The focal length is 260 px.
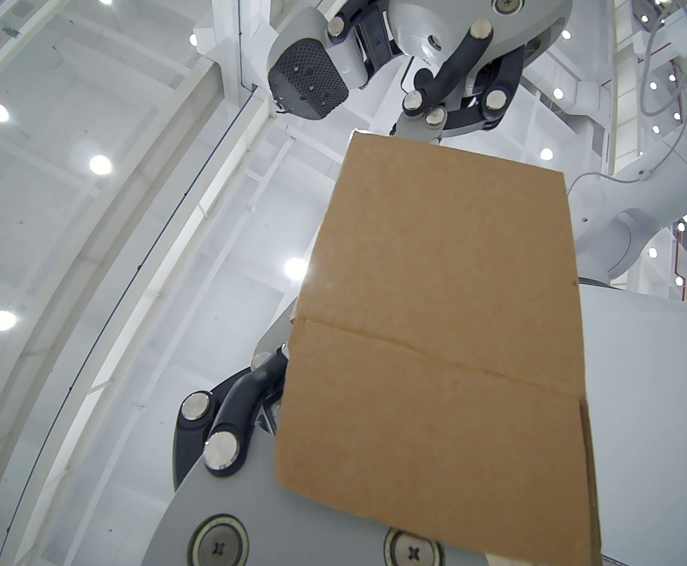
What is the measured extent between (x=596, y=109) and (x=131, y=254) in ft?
27.754

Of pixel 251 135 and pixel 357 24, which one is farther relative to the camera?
pixel 251 135

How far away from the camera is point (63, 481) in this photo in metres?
3.324

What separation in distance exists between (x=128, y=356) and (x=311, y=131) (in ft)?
13.694

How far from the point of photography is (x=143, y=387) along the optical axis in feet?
12.183

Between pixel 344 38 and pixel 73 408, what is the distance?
4868mm

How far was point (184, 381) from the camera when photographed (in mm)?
3754

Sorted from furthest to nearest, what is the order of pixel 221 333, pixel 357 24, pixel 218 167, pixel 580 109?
pixel 580 109 > pixel 221 333 > pixel 218 167 > pixel 357 24

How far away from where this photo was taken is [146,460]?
3.686m

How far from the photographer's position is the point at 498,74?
103 millimetres

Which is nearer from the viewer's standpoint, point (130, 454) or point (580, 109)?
point (130, 454)

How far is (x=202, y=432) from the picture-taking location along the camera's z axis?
0.241 feet

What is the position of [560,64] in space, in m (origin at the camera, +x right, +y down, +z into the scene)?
(4.368, -4.160, 4.438)

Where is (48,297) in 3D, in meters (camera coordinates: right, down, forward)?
(-3.670, 0.248, 3.088)

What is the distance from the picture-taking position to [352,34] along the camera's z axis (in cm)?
11.9

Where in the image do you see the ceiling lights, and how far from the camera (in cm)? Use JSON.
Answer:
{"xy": [101, 165], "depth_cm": 348.3}

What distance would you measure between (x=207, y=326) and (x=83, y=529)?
3.795 m

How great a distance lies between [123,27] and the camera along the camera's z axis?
345.6 centimetres
